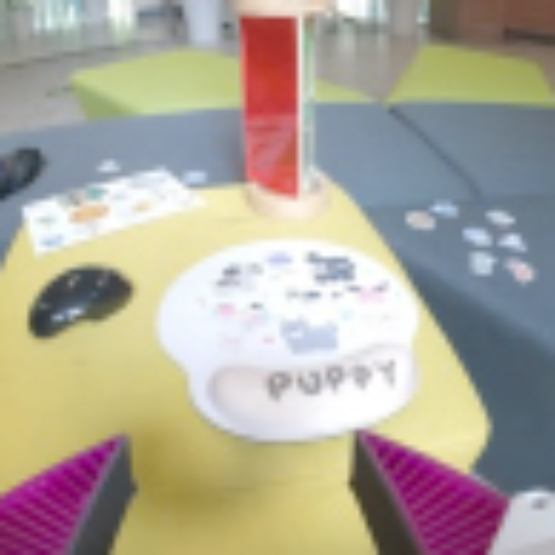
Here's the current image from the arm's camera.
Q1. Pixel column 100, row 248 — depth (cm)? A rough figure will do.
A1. 52 cm

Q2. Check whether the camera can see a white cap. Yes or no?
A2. No

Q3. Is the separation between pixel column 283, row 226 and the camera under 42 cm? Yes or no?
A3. No

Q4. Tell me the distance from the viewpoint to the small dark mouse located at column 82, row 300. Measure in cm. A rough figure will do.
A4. 42 cm

